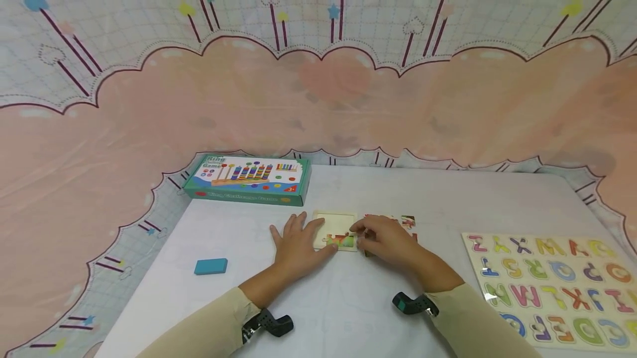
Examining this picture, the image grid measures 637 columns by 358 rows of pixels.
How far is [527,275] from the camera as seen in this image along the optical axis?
464 millimetres

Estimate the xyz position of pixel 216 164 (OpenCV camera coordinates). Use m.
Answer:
(-0.300, -0.044, 0.660)

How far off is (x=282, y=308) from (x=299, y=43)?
545mm

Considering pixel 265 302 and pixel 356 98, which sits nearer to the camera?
pixel 265 302

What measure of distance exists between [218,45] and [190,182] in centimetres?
36.7

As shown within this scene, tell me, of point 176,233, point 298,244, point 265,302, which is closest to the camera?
point 265,302

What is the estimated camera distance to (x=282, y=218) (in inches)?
24.33

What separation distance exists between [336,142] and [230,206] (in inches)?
13.38

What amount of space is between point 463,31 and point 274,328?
2.081 feet

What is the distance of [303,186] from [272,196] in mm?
84

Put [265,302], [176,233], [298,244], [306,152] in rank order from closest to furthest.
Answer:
1. [265,302]
2. [298,244]
3. [176,233]
4. [306,152]

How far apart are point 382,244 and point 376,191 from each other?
21.6 cm

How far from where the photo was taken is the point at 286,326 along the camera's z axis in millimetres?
400

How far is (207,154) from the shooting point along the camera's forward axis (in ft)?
2.275

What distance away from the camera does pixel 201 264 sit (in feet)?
1.643

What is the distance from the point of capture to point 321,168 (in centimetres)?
70.3

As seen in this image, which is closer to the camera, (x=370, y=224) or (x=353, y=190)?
(x=370, y=224)

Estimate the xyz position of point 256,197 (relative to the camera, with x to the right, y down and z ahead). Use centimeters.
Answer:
(-17.2, 5.0, 59.8)

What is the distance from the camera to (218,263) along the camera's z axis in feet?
1.646

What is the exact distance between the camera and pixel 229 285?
46.7 centimetres

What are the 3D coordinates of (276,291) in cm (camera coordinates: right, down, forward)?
(-8.5, 21.7, 41.8)

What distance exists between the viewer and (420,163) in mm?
680
